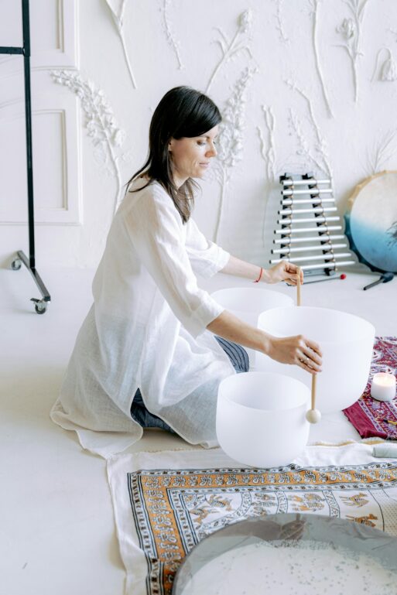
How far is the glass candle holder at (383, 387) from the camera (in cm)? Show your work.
Endpoints: (383, 372), (383, 401)
True size ≈ 9.4 cm
Size in pixels = 401 − 372 = 29 px
Focal length ≈ 760 px
Distance = focal length × true size / size in pixels = 760 × 9.4 / 29 = 246.3 cm
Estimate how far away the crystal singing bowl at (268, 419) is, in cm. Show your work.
Endpoints: (262, 372), (262, 468)
True size ≈ 23.5 cm
Size in pixels = 468 − 372 = 96 px
Distance = focal length × true size / size in pixels = 760 × 23.5 / 96 = 186.0 cm
